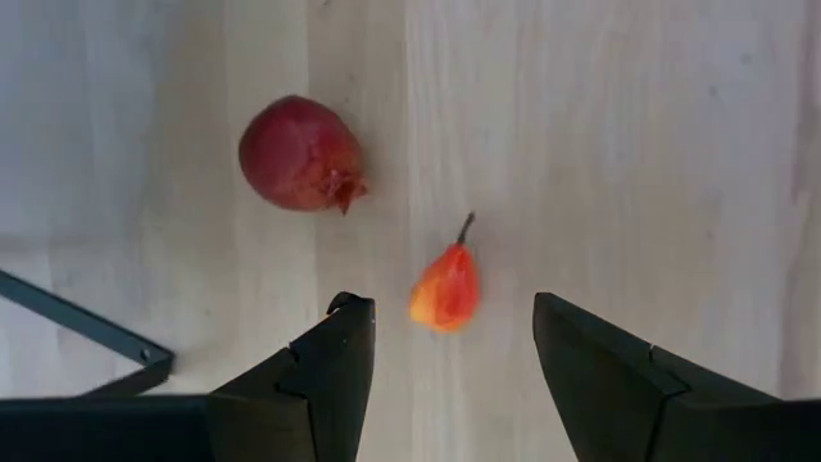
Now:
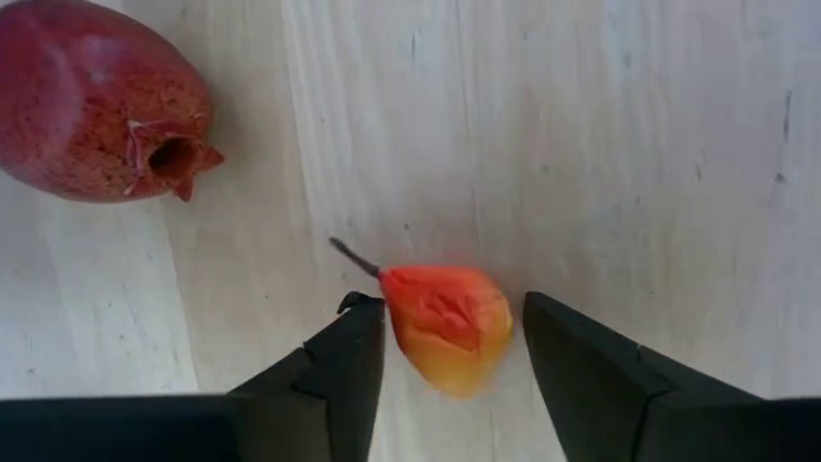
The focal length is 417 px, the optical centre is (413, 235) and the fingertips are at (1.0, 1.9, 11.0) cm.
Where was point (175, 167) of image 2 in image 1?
[341, 195]
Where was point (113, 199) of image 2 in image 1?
[307, 211]
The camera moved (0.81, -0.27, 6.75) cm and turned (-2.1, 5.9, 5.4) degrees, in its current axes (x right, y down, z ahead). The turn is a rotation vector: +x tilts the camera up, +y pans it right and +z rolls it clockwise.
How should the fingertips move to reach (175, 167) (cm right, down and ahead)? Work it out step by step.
Match in image 1: (341, 195)
Lens distortion: small
With the camera's turn undone = (341, 195) rotated by (2.1, -5.9, -5.4) degrees = (291, 188)
Parallax in x = 291 - 175 = 116 px
Pixels from centre = 291 - 413 = -122 px
Depth = (focal length * move right - pixels from centre * move ahead) / parallax = (417 * 0.81 - (-122) * 6.75) / 116 = (337.77 - (-823.5)) / 116 = 1161.27 / 116 = 10.0 cm
Right of the camera = (x - centre x) * depth / focal length = (175 - 413) * 10.0 / 417 = -5.7 cm
Down from the camera = (y - centre y) * depth / focal length = (167 - 235) * 10.0 / 417 = -1.6 cm
From the fingertips = (right, down, depth) - fingertips = (-5.7, -1.6, 10.0) - (1.0, 1.9, 11.0) = (-6.7, -3.5, -1.0) cm
Would the fingertips close on that exact spot? no
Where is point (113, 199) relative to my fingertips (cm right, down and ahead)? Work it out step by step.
Match in image 1: (307, 211)
Lens distortion: small
With the camera's turn undone = (307, 211) rotated by (2.1, -5.9, -5.4) degrees = (257, 207)
Parallax in x = 257 - 113 = 144 px
Pixels from centre = 257 - 413 = -156 px
Depth = (focal length * move right - pixels from centre * move ahead) / parallax = (417 * 0.81 - (-156) * 6.75) / 144 = (337.77 - (-1053)) / 144 = 1390.77 / 144 = 9.7 cm
Right of the camera = (x - centre x) * depth / focal length = (113 - 413) * 9.7 / 417 = -7.0 cm
Down from the camera = (y - centre y) * depth / focal length = (199 - 235) * 9.7 / 417 = -0.8 cm
From the fingertips = (right, down, depth) - fingertips = (-7.0, -0.8, 9.7) - (1.0, 1.9, 11.0) = (-8.0, -2.7, -1.3) cm
Would the fingertips close on that exact spot? no
